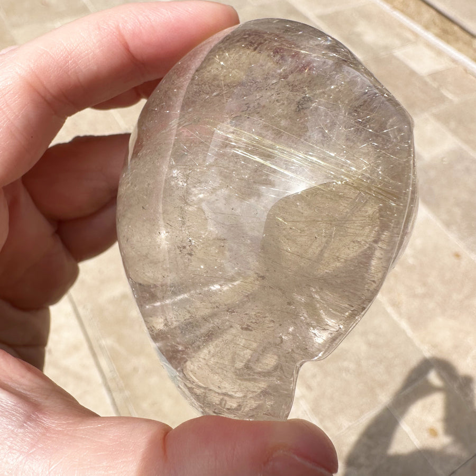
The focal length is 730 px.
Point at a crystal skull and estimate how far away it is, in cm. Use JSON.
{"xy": [263, 212], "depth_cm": 12.8}
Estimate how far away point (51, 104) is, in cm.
15.3
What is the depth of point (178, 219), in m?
0.132
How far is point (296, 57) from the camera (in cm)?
13.4
